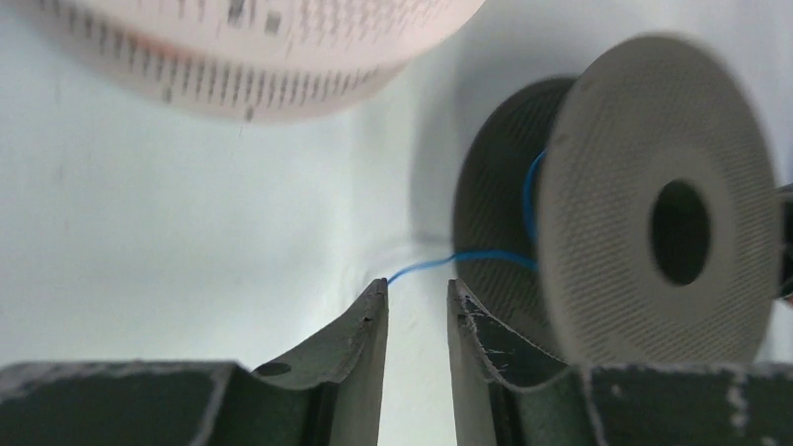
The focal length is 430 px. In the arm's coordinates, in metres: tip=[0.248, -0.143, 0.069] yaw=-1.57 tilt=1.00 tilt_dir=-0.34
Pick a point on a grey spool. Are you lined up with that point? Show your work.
Grey spool: pixel (658, 210)
Going straight down, the gripper lands at: (360, 283)
Error right in the image ~ 0.142 m
Error up in the image ~ 0.037 m
Image right, in the arm's axes = (cos(yaw), sin(yaw)) = (cos(-1.57), sin(-1.57)) = (0.001, -1.000)
Image up, in the arm's axes = (-sin(yaw), cos(yaw)) = (1.000, 0.001)
Move = error right * image right + error up * image up = 0.142 * (0.001, -1.000) + 0.037 * (1.000, 0.001) = (0.037, -0.142) m
New position = tip + move = (0.248, -0.143) + (0.037, -0.142) = (0.285, -0.285) m
Length of the move = sqrt(0.037**2 + (-0.142)**2) = 0.147 m
Lined up (within 0.02 m)? 0.147 >= 0.02, so no
